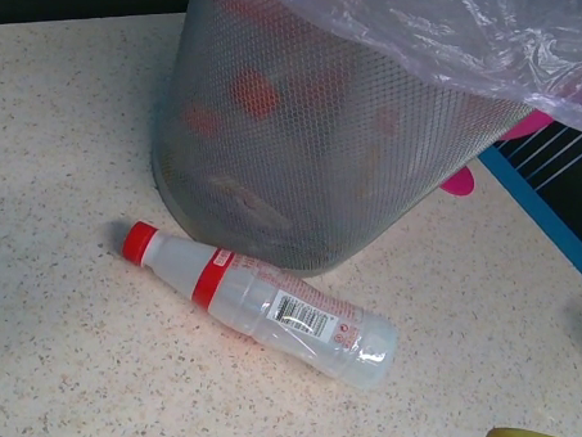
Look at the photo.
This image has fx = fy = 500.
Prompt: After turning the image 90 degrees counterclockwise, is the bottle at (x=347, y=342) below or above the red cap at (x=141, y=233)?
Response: above

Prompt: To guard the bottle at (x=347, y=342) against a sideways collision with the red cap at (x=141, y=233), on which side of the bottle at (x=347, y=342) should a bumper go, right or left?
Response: left

